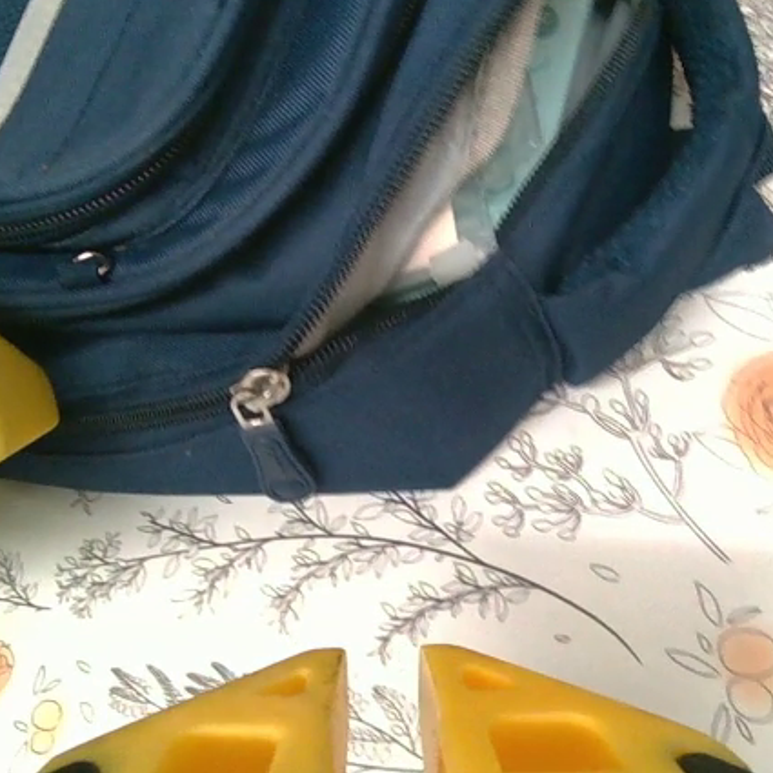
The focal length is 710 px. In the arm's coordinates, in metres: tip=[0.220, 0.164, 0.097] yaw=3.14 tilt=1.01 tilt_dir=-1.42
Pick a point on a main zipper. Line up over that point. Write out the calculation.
Main zipper: pixel (253, 401)
Where the gripper would land: (465, 747)
Gap right in the picture ≈ -0.034 m
Gap up in the picture ≈ 0.066 m
Picture right, in the arm's axes = (cos(yaw), sin(yaw)) = (cos(3.14), sin(3.14)) = (-1.000, 0.002)
Picture up, in the arm's axes = (-sin(yaw), cos(yaw)) = (-0.002, -1.000)
Move = gap right × picture right + gap up × picture up = -0.034 × (-1.000, 0.002) + 0.066 × (-0.002, -1.000) = (0.034, -0.066) m
Goal = tip + move = (0.220, 0.164) + (0.034, -0.066) = (0.254, 0.098) m
Length of the move = √(0.034² + (-0.066)²) = 0.074 m
Lined up to begin with (within 0.02 m)? 0.074 ≥ 0.02, so no
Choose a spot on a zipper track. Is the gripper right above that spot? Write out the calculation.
Zipper track: pixel (210, 404)
Where the gripper would land: (465, 747)
Gap right in the picture ≈ -0.047 m
Gap up in the picture ≈ 0.070 m
Picture right, in the arm's axes = (cos(yaw), sin(yaw)) = (cos(3.14), sin(3.14)) = (-1.000, 0.002)
Picture up, in the arm's axes = (-sin(yaw), cos(yaw)) = (-0.002, -1.000)
Move = gap right × picture right + gap up × picture up = -0.047 × (-1.000, 0.002) + 0.070 × (-0.002, -1.000) = (0.047, -0.070) m
Goal = tip + move = (0.220, 0.164) + (0.047, -0.070) = (0.267, 0.094) m
Length of the move = √(0.047² + (-0.070)²) = 0.084 m
Lined up (within 0.02 m)? 0.084 ≥ 0.02, so no
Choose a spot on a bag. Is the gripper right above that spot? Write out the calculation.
Bag: pixel (184, 180)
Where the gripper would land: (465, 747)
Gap right in the picture ≈ -0.045 m
Gap up in the picture ≈ 0.113 m
Picture right, in the arm's axes = (cos(yaw), sin(yaw)) = (cos(3.14), sin(3.14)) = (-1.000, 0.002)
Picture up, in the arm's axes = (-sin(yaw), cos(yaw)) = (-0.002, -1.000)
Move = gap right × picture right + gap up × picture up = -0.045 × (-1.000, 0.002) + 0.113 × (-0.002, -1.000) = (0.045, -0.113) m
Goal = tip + move = (0.220, 0.164) + (0.045, -0.113) = (0.265, 0.051) m
Length of the move = √(0.045² + (-0.113)²) = 0.122 m
Lined up (within 0.02 m)? 0.122 ≥ 0.02, so no
